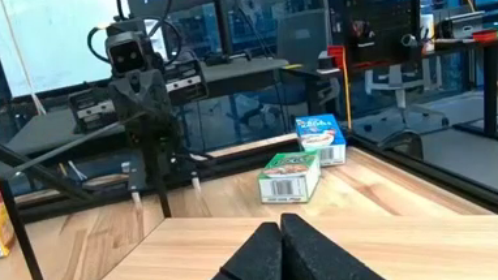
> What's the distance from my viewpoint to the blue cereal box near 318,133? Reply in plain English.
Approximately 73.7 centimeters.
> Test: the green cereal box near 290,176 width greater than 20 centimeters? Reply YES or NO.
NO
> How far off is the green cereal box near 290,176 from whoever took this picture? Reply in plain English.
Its depth is about 61.5 centimeters.
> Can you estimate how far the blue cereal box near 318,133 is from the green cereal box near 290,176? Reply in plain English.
approx 15.4 centimeters
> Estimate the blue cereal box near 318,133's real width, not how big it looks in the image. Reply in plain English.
7.2 centimeters
